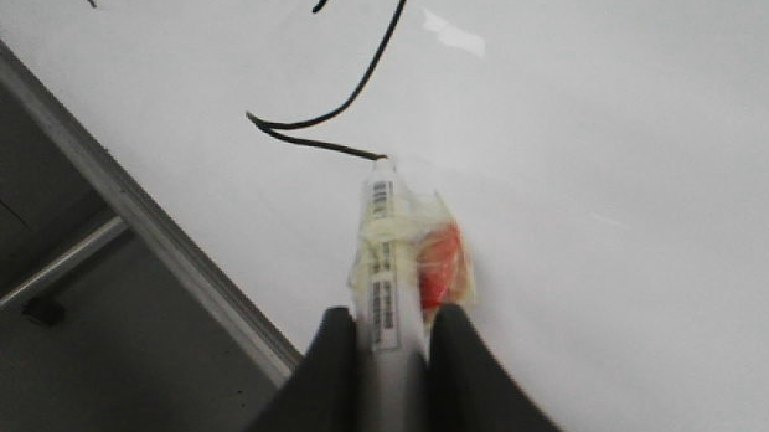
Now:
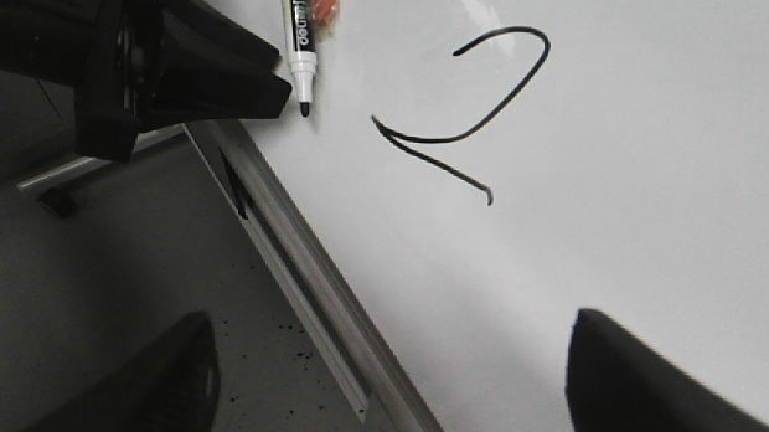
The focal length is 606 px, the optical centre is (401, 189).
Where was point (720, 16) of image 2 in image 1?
out of view
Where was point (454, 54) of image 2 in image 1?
[314, 10]
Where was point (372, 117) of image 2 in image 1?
[247, 113]
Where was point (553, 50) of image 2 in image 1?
out of view
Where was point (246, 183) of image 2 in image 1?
[136, 230]
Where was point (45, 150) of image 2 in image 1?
[19, 261]
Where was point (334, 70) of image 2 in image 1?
[197, 71]
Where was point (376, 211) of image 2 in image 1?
[276, 222]
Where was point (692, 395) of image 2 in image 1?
on the gripper
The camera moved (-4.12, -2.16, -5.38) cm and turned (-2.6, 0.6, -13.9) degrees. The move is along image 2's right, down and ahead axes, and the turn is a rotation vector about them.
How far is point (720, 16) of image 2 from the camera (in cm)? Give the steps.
Match in image 1: out of view, so can't triangulate
Estimated depth ≈ 22.2 cm
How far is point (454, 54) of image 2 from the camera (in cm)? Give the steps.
Match in image 1: (314, 10)
Lens distortion: small
With the camera's turn undone = (314, 10) rotated by (2.6, -0.6, 13.9) degrees = (356, -37)
Disparity in x = 356 - 454 = -98 px
Pixels from centre = 356 - 401 = -45 px
Depth = (focal length · move right - pixels from centre · move ahead) / disparity = (606 · (-4.12) - (-45) · (-5.38)) / (-98) = (-2496.72 - 242.1) / (-98) = -2738.82 / (-98) = 27.9 cm
